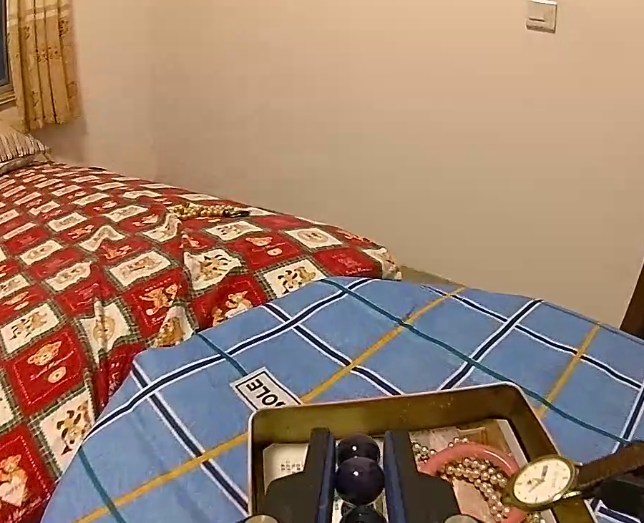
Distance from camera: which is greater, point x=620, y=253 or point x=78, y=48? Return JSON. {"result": "point x=78, y=48"}
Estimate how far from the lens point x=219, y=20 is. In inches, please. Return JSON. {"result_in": 66.5}
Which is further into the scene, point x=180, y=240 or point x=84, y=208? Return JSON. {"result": "point x=84, y=208"}
